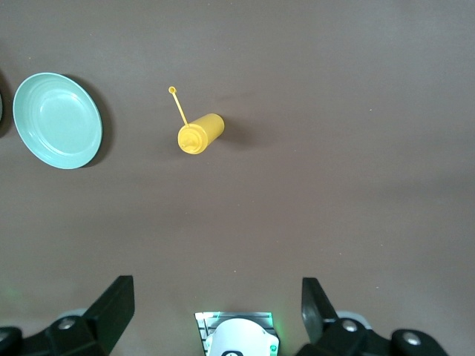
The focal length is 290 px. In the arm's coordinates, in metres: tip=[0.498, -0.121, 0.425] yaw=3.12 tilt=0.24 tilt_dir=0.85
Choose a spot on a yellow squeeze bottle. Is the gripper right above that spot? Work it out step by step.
Yellow squeeze bottle: at (197, 135)
Spot straight below the gripper: (265, 145)
Offset right in the image ≈ -0.094 m
Offset up in the image ≈ 0.041 m
Image right, in the arm's axes = (cos(yaw), sin(yaw)) = (cos(3.12), sin(3.12)) = (-1.000, 0.022)
Image up, in the arm's axes = (-sin(yaw), cos(yaw)) = (-0.022, -1.000)
Move = offset right · image right + offset up · image up = -0.094 · (-1.000, 0.022) + 0.041 · (-0.022, -1.000) = (0.093, -0.043) m
Target = tip + move = (0.498, -0.121) + (0.093, -0.043) = (0.591, -0.164) m
Distance to move = √(0.093² + (-0.043)²) = 0.102 m
Lined up (within 0.02 m)? 0.102 ≥ 0.02, so no
